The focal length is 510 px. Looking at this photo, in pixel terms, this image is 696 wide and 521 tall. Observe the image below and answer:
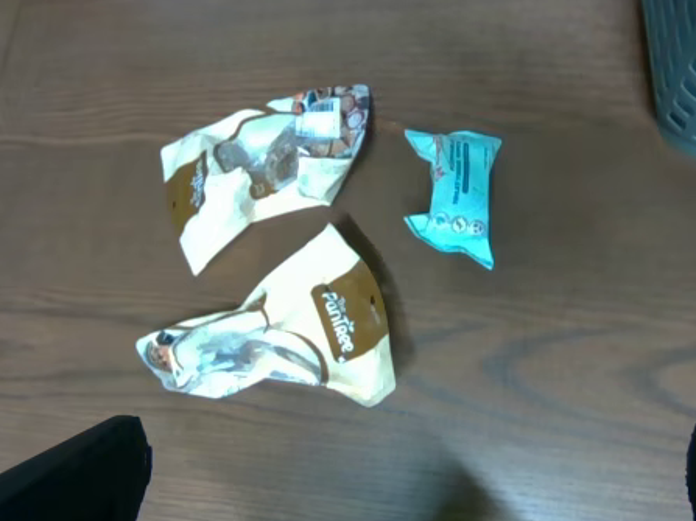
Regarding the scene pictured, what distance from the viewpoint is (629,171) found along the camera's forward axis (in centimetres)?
41.6

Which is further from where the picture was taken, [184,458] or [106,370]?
[106,370]

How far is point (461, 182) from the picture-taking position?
408 mm

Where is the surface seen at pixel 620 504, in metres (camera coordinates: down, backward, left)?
(0.182, -0.356, -0.203)

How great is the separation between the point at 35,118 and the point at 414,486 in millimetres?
576

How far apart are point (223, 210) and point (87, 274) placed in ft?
0.570

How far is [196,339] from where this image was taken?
0.442 meters

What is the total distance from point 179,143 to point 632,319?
1.512 feet

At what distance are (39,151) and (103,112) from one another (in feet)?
0.282

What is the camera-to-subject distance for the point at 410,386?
419mm

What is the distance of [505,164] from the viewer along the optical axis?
1.465 ft

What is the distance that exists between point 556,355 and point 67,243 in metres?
0.494

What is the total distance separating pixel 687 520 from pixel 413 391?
22.0 centimetres

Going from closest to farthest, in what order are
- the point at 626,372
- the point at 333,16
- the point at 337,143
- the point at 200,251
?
the point at 626,372
the point at 337,143
the point at 200,251
the point at 333,16

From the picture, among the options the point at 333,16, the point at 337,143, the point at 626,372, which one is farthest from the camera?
the point at 333,16

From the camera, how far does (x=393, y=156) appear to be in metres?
0.477

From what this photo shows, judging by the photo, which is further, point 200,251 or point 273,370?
point 200,251

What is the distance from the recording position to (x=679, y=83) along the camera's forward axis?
0.325m

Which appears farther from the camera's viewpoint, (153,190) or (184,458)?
(153,190)

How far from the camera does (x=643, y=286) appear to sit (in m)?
0.390

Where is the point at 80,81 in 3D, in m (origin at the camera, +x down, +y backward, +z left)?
(-0.206, -0.606, 0.306)

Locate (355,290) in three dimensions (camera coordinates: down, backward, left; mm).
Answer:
(24, -420, -7)

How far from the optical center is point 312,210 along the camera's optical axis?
0.484m
